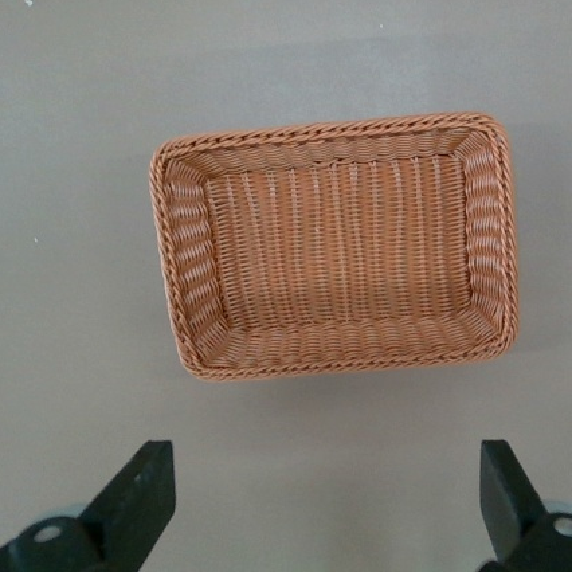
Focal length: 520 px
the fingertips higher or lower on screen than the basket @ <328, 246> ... lower
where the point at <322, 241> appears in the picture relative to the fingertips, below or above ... above
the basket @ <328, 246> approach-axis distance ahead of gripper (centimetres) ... 40
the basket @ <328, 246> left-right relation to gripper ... left
